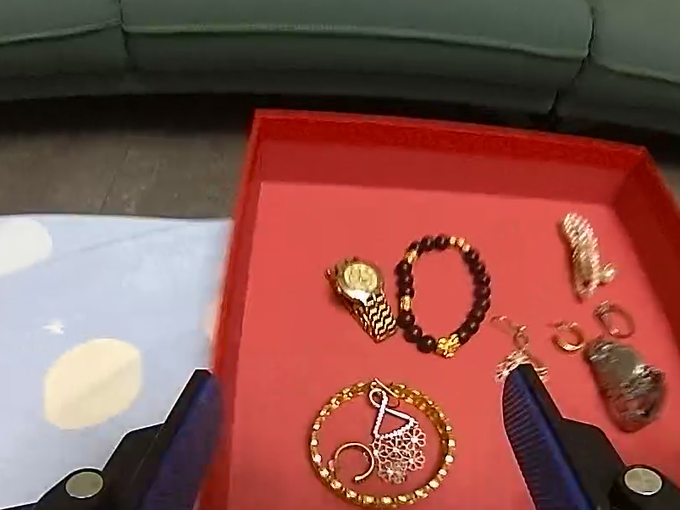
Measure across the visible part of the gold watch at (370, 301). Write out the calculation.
True size ~ 4.2 cm
Edge pixels: (343, 260), (392, 334)
Size in pixels = sqrt((392 - 343)**2 + (334 - 260)**2) = 89 px
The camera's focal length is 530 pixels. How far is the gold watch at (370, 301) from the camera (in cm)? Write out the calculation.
Distance from the camera = focal length * true size / size in pixels = 530 * 4.2 / 89 = 25.0 cm
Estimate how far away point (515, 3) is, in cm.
68.7
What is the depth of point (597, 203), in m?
0.325
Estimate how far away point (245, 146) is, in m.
0.946
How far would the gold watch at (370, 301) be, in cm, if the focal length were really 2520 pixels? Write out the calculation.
Distance from the camera = focal length * true size / size in pixels = 2520 * 4.2 / 89 = 118.9 cm
